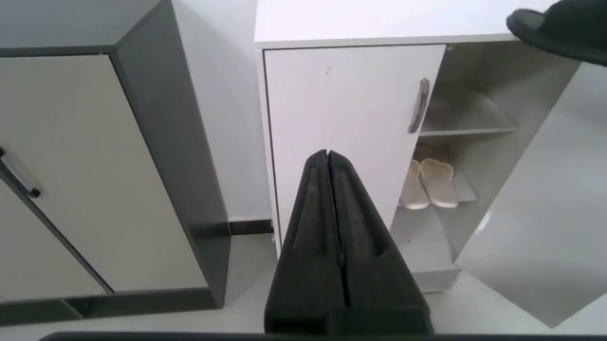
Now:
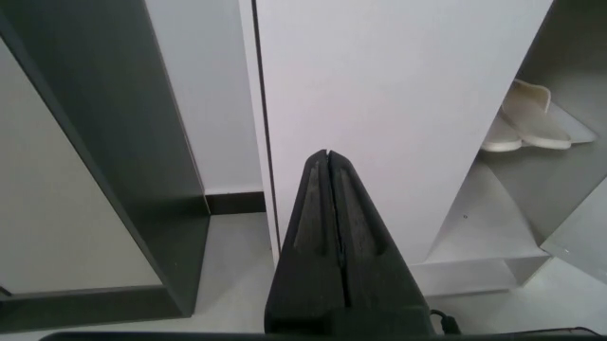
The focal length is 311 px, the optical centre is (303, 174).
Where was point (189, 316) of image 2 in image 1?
[221, 308]
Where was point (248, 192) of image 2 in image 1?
[260, 220]
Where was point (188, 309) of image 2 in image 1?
[220, 303]
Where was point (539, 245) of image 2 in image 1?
[453, 262]
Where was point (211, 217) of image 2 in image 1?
[232, 236]
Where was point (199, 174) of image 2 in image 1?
[225, 206]
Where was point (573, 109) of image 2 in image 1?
[469, 177]
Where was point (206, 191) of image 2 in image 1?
[229, 219]
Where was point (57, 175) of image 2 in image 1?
[163, 228]
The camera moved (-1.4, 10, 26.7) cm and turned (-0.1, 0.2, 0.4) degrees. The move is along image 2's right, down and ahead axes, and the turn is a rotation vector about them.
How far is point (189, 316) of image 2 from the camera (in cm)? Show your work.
Match in image 1: (221, 308)
Lens distortion: small
Without the rotation = (221, 308) rotated by (0.1, -0.2, -0.4) degrees = (221, 308)
Parallax in x = 221 - 189 = 32 px
Pixels from centre = 221 - 303 = -82 px
Depth = (focal length × move right - pixels from centre × move ahead) / parallax = (311 × (-1.4) - (-82) × 26.7) / 32 = (-435.4 - (-2189.4)) / 32 = 1754 / 32 = 54.8 cm
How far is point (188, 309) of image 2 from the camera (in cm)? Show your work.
Match in image 1: (220, 303)
Lens distortion: small
Without the rotation = (220, 303) rotated by (0.1, -0.2, -0.4) degrees = (220, 303)
Parallax in x = 220 - 188 = 32 px
Pixels from centre = 220 - 303 = -83 px
Depth = (focal length × move right - pixels from centre × move ahead) / parallax = (311 × (-1.4) - (-83) × 26.7) / 32 = (-435.4 - (-2216.1)) / 32 = 1780.7 / 32 = 55.6 cm
